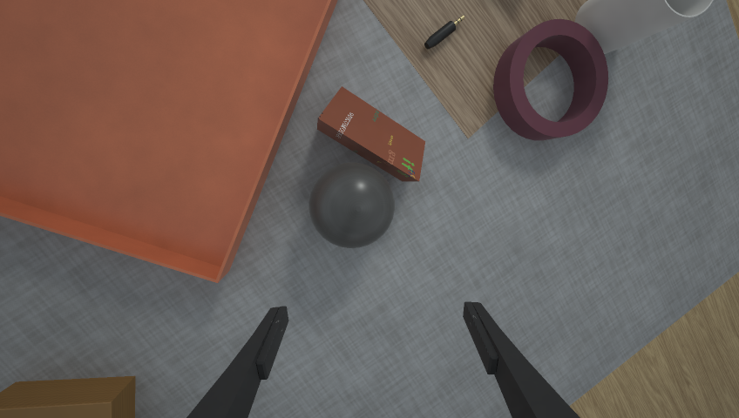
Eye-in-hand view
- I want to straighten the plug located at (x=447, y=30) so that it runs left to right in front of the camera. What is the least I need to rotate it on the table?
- ~39 degrees
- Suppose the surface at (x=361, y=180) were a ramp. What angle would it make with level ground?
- ~36 degrees
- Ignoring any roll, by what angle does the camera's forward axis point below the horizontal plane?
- ~78 degrees
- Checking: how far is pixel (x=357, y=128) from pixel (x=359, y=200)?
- ~6.4 cm
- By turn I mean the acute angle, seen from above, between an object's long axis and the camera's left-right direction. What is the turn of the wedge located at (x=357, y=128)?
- ~30 degrees
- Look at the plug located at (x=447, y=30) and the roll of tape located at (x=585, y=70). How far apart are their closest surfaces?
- ~4.9 cm
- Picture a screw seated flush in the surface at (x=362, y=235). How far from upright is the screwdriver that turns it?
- ~38 degrees
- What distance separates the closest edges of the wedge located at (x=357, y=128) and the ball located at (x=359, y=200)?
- ~0.9 cm
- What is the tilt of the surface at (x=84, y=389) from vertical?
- ~0 degrees
